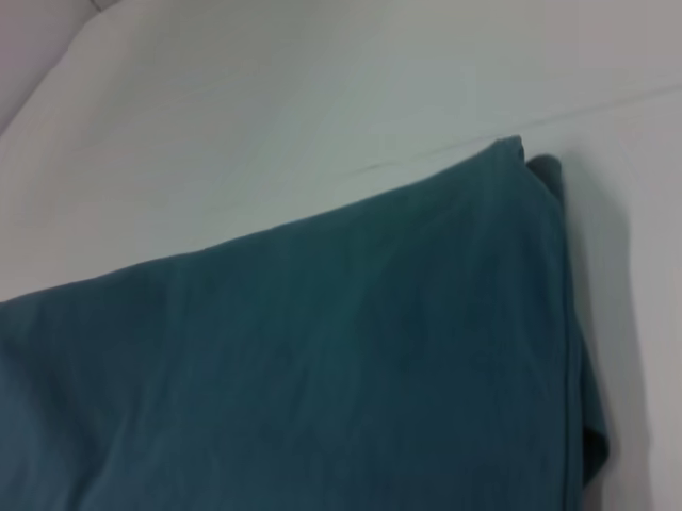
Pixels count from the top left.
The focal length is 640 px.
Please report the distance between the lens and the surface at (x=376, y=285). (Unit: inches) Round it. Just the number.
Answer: 14
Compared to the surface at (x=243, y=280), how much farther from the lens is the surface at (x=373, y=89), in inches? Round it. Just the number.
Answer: 3
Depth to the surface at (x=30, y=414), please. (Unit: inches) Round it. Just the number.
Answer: 18
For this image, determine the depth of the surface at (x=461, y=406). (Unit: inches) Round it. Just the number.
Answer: 11
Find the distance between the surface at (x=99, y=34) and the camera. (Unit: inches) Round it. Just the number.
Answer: 41
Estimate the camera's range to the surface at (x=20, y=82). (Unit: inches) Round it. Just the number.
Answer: 40
